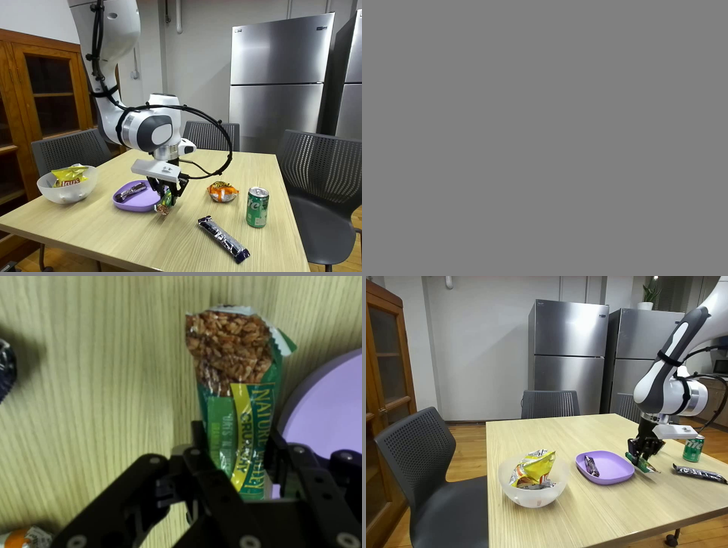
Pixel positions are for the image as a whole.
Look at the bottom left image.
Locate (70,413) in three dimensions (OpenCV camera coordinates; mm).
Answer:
(-74, 1, 185)

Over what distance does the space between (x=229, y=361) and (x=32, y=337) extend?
11.5 cm

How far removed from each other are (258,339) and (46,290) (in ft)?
0.382

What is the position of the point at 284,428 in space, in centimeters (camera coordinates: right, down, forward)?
(6.8, 1.1, 18.1)

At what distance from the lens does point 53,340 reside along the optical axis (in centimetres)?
16.2

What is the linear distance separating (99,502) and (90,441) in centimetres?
10.9

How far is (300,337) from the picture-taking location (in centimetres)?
17.4

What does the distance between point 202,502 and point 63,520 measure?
0.181 meters

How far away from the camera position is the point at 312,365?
0.601 ft

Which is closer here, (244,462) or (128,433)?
(244,462)

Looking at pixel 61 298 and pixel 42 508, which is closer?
pixel 61 298

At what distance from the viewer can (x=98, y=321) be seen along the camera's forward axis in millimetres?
159

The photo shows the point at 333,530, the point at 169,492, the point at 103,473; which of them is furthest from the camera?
the point at 103,473

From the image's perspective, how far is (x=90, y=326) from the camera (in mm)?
160

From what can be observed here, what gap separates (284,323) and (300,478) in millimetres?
107

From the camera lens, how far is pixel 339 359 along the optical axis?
16.9 cm

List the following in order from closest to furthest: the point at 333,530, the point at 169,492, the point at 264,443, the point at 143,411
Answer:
the point at 333,530 < the point at 169,492 < the point at 264,443 < the point at 143,411

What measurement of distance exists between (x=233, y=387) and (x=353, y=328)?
0.102 m

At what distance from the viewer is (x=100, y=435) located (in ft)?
0.637

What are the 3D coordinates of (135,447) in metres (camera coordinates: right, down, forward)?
(-0.033, 0.026, 0.201)

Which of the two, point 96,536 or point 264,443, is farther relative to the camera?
point 264,443

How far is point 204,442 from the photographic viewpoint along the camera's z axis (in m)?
0.144

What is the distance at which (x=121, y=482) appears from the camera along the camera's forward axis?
10.5 centimetres
